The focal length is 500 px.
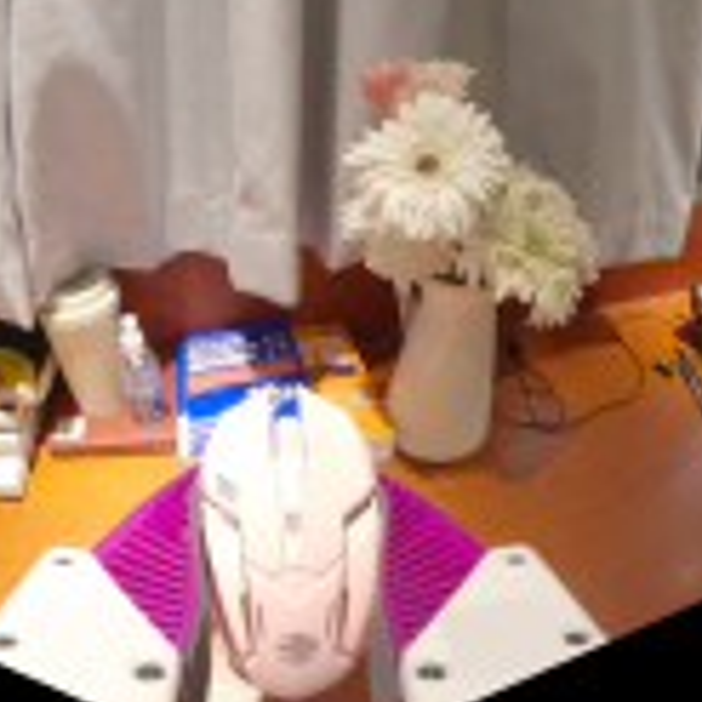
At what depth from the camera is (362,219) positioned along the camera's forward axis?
1.304 ft

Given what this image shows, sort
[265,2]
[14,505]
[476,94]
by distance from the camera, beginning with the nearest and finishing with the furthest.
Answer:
[265,2], [14,505], [476,94]

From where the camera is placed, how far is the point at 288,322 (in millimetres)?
636

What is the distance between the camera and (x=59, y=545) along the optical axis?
0.403 metres

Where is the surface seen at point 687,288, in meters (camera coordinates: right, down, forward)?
(0.749, -0.104, 0.901)

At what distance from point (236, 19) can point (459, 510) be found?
0.495m

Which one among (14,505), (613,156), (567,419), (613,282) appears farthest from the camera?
(613,282)

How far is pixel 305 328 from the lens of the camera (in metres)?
0.666

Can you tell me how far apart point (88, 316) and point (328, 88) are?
322 mm

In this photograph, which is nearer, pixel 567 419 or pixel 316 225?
pixel 316 225

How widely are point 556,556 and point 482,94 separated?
1.703 feet

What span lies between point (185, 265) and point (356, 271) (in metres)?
0.221

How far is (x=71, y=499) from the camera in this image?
451 millimetres

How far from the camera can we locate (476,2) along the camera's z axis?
466mm

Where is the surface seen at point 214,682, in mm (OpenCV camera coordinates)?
(-96, 272, 323)

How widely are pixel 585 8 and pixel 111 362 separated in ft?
2.122

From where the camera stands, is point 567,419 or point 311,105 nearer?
point 311,105

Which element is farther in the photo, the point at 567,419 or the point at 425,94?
the point at 567,419

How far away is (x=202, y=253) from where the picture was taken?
0.569 m

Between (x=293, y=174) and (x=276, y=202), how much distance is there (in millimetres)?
28

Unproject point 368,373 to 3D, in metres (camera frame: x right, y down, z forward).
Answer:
(0.023, 0.030, 0.643)

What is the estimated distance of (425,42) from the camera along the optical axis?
1.315 ft

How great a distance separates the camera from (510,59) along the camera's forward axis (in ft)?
1.681
